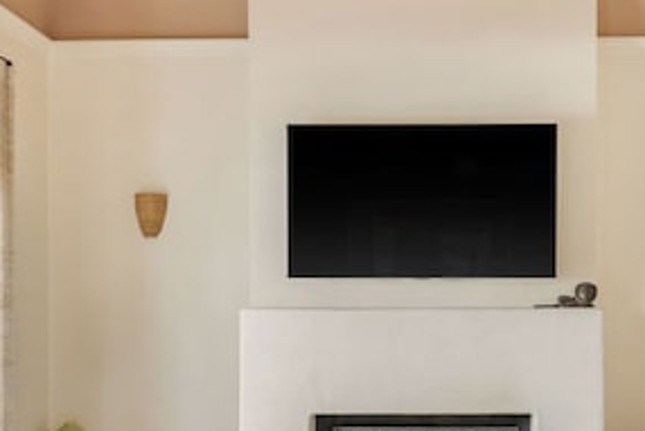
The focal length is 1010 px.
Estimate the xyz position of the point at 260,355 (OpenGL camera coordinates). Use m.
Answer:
(-0.31, -0.70, -5.09)

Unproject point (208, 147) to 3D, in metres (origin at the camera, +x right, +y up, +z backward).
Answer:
(-0.62, 0.36, -5.73)

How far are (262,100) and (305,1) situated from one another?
0.56m

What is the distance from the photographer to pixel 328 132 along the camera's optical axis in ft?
17.2

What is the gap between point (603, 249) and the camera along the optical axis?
539cm

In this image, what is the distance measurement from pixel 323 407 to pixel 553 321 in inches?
48.6

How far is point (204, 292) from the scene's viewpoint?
223 inches

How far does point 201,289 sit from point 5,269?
1.10 m

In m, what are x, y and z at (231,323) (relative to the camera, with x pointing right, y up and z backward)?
(-0.50, -0.60, -5.65)

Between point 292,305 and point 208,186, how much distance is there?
35.5 inches

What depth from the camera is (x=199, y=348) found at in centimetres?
564

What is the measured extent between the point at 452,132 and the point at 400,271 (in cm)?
76

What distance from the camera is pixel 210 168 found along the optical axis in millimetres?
5723

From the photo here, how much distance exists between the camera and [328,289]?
5264 millimetres

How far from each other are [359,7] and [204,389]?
222 cm

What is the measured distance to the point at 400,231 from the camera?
5.20m

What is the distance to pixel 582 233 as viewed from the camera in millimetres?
5155

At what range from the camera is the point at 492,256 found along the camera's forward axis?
202 inches
